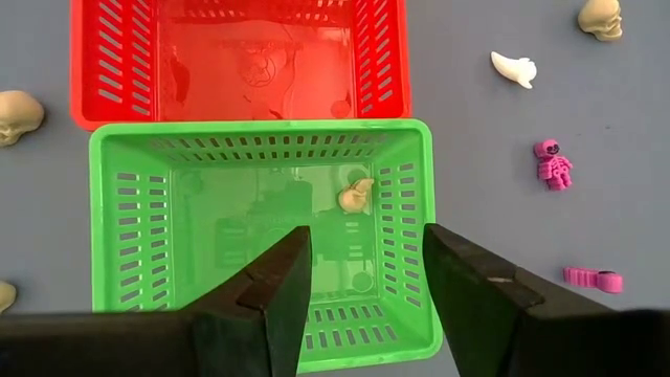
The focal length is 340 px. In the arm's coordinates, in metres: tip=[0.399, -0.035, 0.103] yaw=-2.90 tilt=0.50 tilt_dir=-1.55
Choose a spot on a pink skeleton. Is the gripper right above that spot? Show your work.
Pink skeleton: at (555, 167)
Going straight down, the gripper lands at: (330, 239)
Gap right in the picture ≈ 0.151 m
Gap up in the picture ≈ 0.047 m
Picture right, in the arm's axes = (cos(yaw), sin(yaw)) = (cos(-2.90), sin(-2.90)) = (-0.971, -0.239)
Picture up, in the arm's axes = (-sin(yaw), cos(yaw)) = (0.239, -0.971)
Move = gap right · picture right + gap up · picture up = 0.151 · (-0.971, -0.239) + 0.047 · (0.239, -0.971) = (-0.135, -0.082) m
Target = tip + move = (0.399, -0.035) + (-0.135, -0.082) = (0.264, -0.117) m
Distance to move = √((-0.135)² + (-0.082)²) = 0.158 m
Lined up (within 0.02 m)? 0.158 ≥ 0.02, so no
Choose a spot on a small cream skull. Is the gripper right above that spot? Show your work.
Small cream skull: at (22, 110)
Going straight down, the gripper lands at: (330, 239)
Gap right in the picture ≈ -0.168 m
Gap up in the picture ≈ 0.068 m
Picture right, in the arm's axes = (cos(yaw), sin(yaw)) = (cos(-2.90), sin(-2.90)) = (-0.971, -0.239)
Picture up, in the arm's axes = (-sin(yaw), cos(yaw)) = (0.239, -0.971)
Move = gap right · picture right + gap up · picture up = -0.168 · (-0.971, -0.239) + 0.068 · (0.239, -0.971) = (0.179, -0.026) m
Target = tip + move = (0.399, -0.035) + (0.179, -0.026) = (0.578, -0.061) m
Distance to move = √(0.179² + (-0.026)²) = 0.181 m
Lined up (within 0.02 m)? 0.181 ≥ 0.02, so no
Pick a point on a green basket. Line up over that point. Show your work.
Green basket: at (205, 187)
Going straight down, the gripper lands at: (330, 239)
Gap right in the picture ≈ -0.075 m
Gap up in the picture ≈ 0.030 m
Picture right, in the arm's axes = (cos(yaw), sin(yaw)) = (cos(-2.90), sin(-2.90)) = (-0.971, -0.239)
Picture up, in the arm's axes = (-sin(yaw), cos(yaw)) = (0.239, -0.971)
Move = gap right · picture right + gap up · picture up = -0.075 · (-0.971, -0.239) + 0.030 · (0.239, -0.971) = (0.080, -0.011) m
Target = tip + move = (0.399, -0.035) + (0.080, -0.011) = (0.479, -0.046) m
Distance to move = √(0.080² + (-0.011)²) = 0.081 m
Lined up already (within 0.02 m)? 0.081 ≥ 0.02, so no
